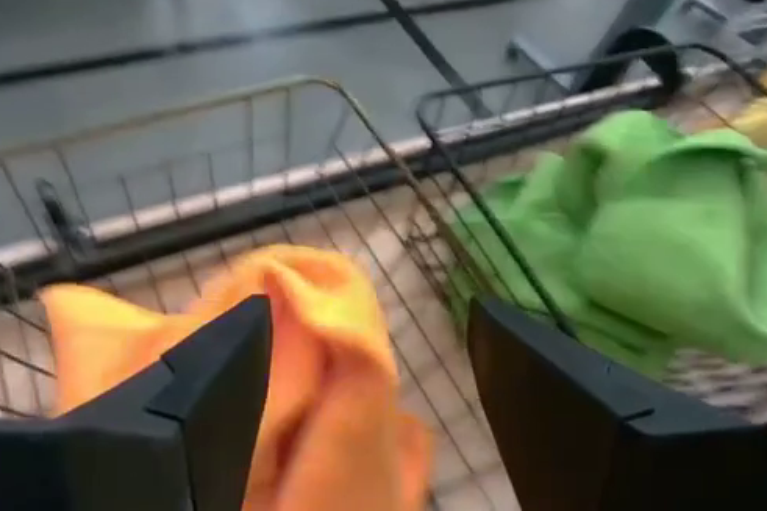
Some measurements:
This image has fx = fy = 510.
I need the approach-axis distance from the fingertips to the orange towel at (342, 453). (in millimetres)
75

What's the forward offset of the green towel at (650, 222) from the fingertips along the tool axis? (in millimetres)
169

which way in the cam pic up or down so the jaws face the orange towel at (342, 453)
down

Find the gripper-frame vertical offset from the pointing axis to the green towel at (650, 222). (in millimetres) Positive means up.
-34

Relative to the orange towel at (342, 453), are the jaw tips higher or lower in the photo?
higher

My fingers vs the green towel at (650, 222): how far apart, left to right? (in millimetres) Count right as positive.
+167

